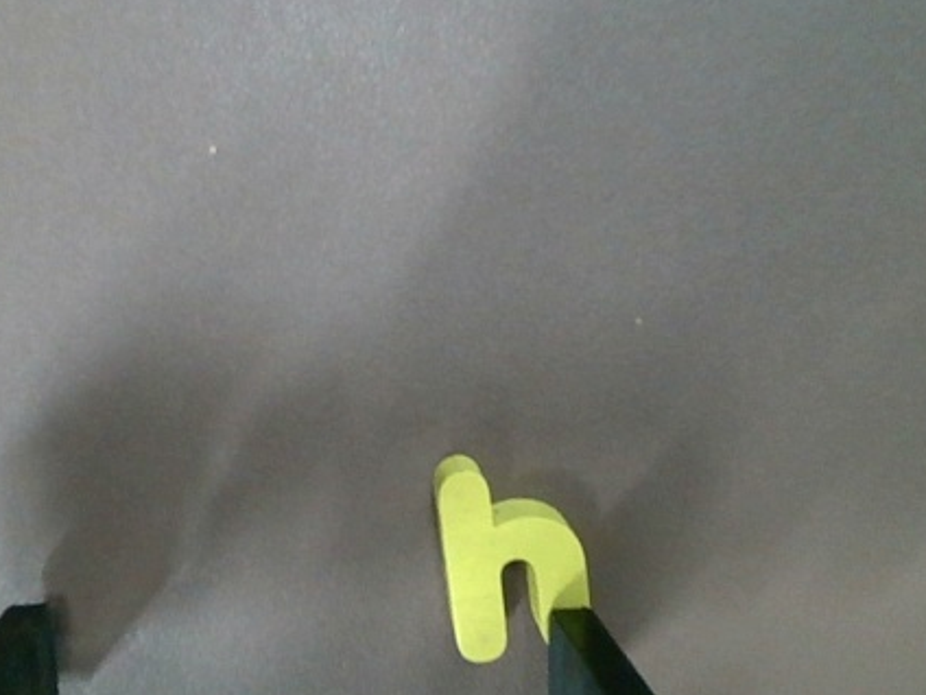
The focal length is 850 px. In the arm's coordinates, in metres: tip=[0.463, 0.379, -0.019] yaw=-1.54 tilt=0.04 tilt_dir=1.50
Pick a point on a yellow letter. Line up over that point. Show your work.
Yellow letter: pixel (483, 536)
Where the gripper would land: (305, 612)
Error right in the picture ≈ 0.032 m
Error up in the picture ≈ 0.024 m
Picture right, in the arm's axes = (cos(yaw), sin(yaw)) = (cos(-1.54), sin(-1.54)) = (0.031, -1.000)
Picture up, in the arm's axes = (-sin(yaw), cos(yaw)) = (1.000, 0.031)
Move = error right × picture right + error up × picture up = 0.032 × (0.031, -1.000) + 0.024 × (1.000, 0.031) = (0.025, -0.031) m
Goal = tip + move = (0.463, 0.379) + (0.025, -0.031) = (0.488, 0.348) m
Distance to move = √(0.025² + (-0.031)²) = 0.040 m
Lined up already (within 0.02 m)? 0.040 ≥ 0.02, so no
